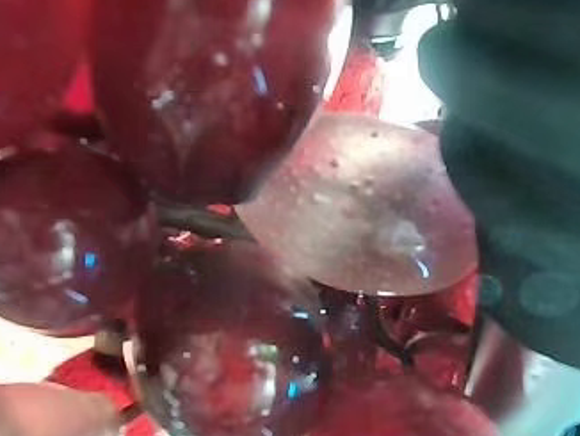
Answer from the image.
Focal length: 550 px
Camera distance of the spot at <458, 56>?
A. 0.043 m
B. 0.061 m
B
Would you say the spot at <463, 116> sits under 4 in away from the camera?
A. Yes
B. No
A
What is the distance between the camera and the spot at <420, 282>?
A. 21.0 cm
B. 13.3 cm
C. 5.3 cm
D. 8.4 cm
D
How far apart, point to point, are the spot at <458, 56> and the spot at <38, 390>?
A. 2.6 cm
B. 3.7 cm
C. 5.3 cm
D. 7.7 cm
D
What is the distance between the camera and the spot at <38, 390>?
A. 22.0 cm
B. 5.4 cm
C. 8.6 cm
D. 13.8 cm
C
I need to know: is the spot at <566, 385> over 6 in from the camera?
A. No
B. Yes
A
